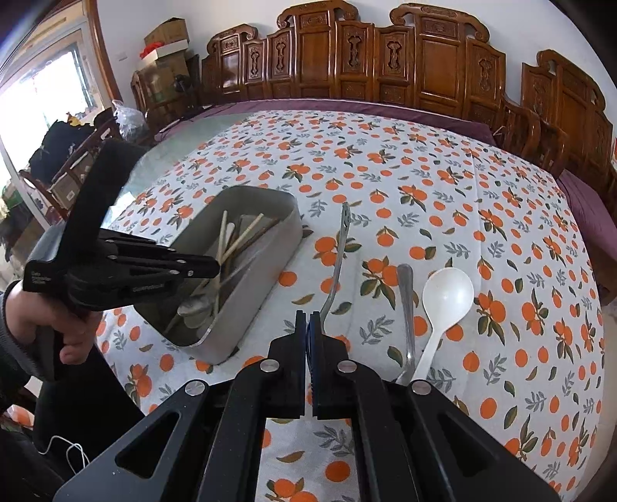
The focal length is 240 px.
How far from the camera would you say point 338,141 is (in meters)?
0.47

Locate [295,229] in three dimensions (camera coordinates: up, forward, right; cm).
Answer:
(3.6, 27.1, -1.4)

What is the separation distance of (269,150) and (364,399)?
1.716 ft

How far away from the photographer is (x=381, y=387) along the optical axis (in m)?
0.07

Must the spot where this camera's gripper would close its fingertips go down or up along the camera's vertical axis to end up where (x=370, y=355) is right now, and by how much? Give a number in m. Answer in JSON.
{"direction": "down", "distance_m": 0.050}

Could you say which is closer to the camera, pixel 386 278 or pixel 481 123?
pixel 386 278

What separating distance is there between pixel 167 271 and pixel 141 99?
2.15 metres

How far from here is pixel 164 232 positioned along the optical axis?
0.36 m

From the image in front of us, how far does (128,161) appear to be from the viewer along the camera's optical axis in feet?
0.33

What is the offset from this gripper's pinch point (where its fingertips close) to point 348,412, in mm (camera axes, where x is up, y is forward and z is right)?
(-14, -62, 13)

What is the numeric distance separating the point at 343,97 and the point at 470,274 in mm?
1275

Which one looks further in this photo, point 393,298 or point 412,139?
point 412,139

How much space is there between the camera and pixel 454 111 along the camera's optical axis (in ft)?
2.76

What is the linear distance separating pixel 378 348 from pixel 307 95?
145.7 centimetres

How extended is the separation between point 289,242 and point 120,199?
57.5cm

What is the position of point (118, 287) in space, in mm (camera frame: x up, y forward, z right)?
(-16, 111, -116)

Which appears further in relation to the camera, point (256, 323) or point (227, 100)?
point (227, 100)

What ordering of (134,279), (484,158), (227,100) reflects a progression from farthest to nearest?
(227,100) → (484,158) → (134,279)

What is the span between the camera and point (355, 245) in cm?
28.4

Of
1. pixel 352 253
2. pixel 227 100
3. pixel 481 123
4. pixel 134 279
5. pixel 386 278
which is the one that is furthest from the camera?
pixel 227 100

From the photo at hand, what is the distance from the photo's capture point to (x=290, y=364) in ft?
0.27

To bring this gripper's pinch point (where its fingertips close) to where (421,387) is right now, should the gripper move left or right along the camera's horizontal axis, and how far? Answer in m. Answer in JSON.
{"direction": "right", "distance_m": 0.037}

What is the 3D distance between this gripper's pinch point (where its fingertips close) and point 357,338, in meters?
0.10

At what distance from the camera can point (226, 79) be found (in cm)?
135.3

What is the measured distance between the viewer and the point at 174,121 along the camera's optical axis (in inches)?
53.38

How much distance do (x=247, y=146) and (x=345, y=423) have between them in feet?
1.88

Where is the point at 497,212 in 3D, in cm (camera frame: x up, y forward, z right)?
(7.9, 29.2, 31.1)
